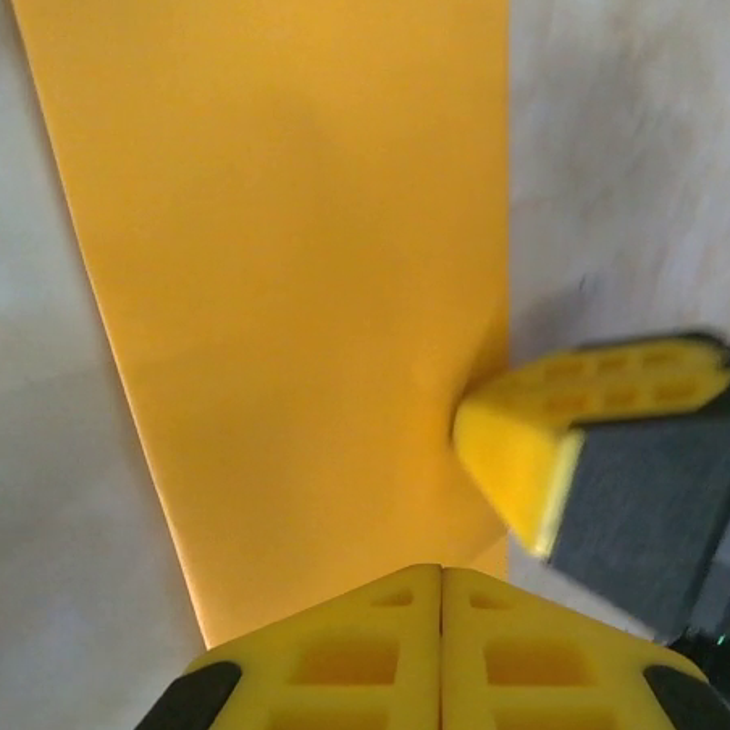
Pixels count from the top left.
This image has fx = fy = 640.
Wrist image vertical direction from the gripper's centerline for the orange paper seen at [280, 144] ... up
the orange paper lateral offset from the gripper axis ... 28 mm to the left
